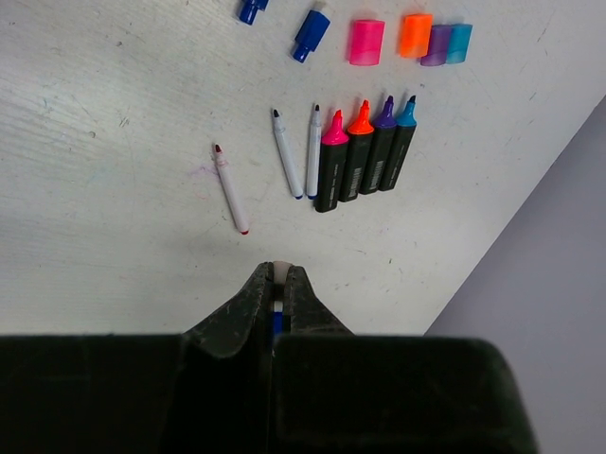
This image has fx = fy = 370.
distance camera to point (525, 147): 0.54 metres
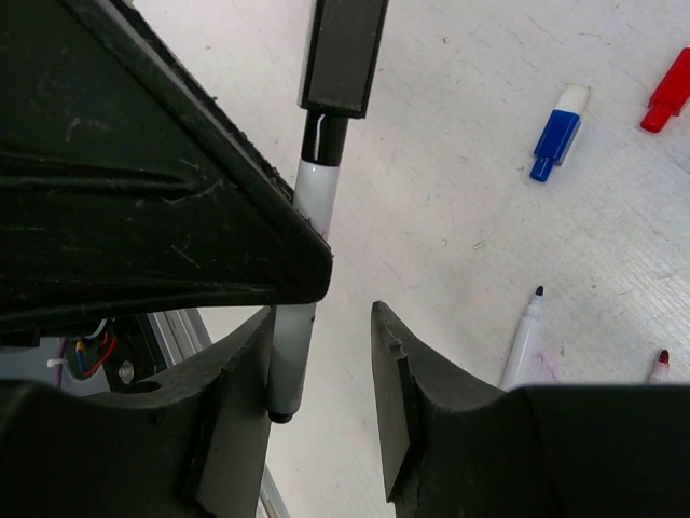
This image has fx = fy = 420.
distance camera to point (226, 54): 0.36 metres
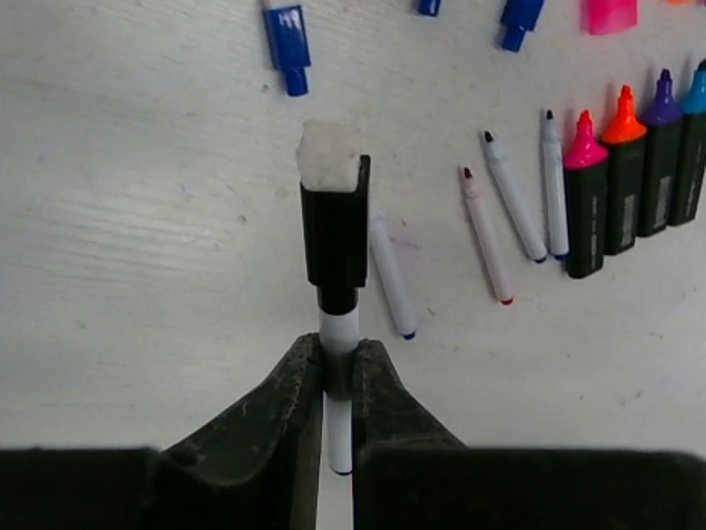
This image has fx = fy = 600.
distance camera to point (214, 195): 0.25 metres
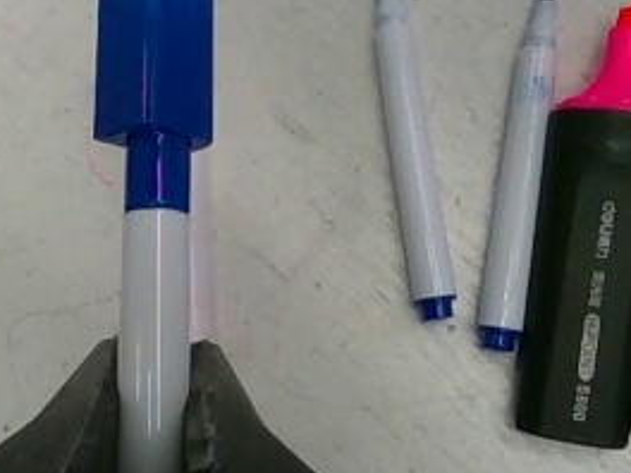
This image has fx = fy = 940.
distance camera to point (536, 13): 0.23 metres
